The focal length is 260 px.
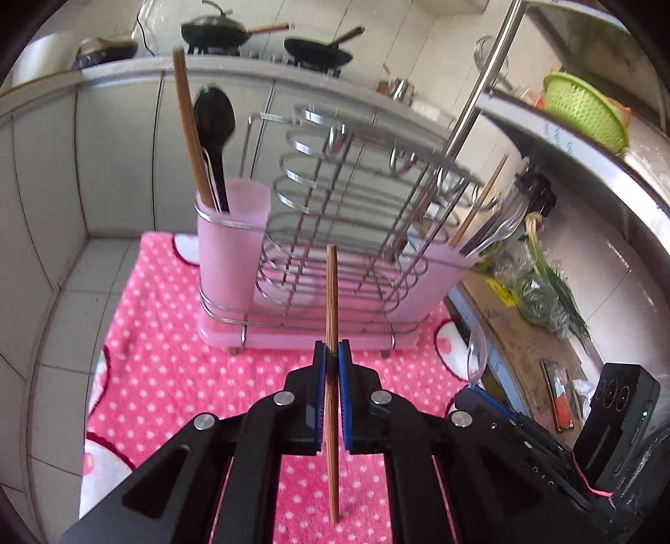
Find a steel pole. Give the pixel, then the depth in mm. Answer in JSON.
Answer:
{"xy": [482, 88], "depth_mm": 385}

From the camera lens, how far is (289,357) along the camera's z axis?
28.2 cm

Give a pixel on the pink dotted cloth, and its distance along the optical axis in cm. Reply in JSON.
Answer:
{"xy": [168, 368], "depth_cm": 21.7}

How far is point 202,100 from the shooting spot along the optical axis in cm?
12.6

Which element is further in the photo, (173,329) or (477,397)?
(173,329)

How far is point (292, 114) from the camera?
2.470ft

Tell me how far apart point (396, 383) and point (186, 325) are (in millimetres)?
264

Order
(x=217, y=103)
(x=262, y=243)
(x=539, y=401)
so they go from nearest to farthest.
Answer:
(x=217, y=103), (x=262, y=243), (x=539, y=401)

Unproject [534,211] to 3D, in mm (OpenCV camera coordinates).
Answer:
(523, -187, 502)

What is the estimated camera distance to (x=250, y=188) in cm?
19.2

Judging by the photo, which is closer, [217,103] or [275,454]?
[275,454]

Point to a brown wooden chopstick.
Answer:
(332,301)

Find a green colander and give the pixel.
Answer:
(586, 109)

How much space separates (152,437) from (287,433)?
0.658 feet

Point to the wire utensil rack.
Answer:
(335, 234)

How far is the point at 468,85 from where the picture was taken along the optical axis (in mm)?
791

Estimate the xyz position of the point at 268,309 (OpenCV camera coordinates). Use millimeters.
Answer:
(-69, 28, 270)

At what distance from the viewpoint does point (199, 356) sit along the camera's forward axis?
0.797 ft

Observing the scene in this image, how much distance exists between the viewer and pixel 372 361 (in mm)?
317

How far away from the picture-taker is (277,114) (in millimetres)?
740

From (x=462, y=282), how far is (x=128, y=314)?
57.5 cm

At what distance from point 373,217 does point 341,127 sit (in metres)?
1.114
